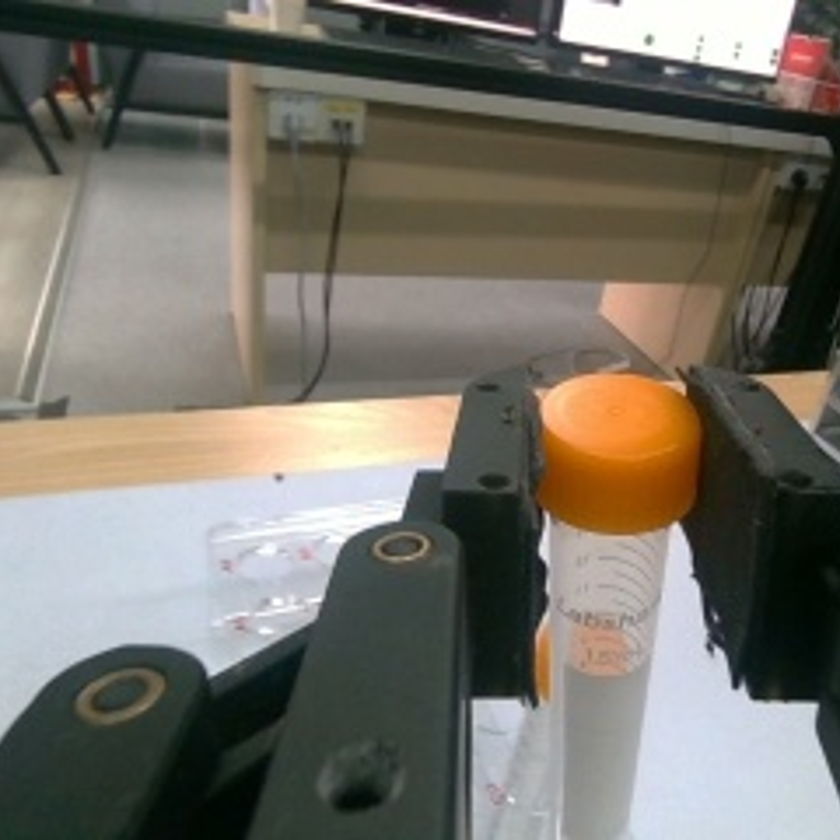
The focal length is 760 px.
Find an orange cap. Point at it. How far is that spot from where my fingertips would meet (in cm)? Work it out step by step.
Where the fingertips would meet: pixel (598, 433), depth ~ 11.2 cm
Orange cap: pixel (621, 428), depth ~ 10.1 cm
Ahead = object depth - fingertip depth = 10.1 - 11.2 = -1.1 cm
Right of the fingertips ~ 0.2 cm
Down from the fingertips ~ -0.1 cm
Distance = sqrt(ahead**2 + right**2 + down**2) = sqrt((-1.1)**2 + 0.2**2 + (-0.1)**2) = 1.1 cm
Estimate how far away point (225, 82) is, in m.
3.403
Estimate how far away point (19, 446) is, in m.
0.406
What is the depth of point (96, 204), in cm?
263.7
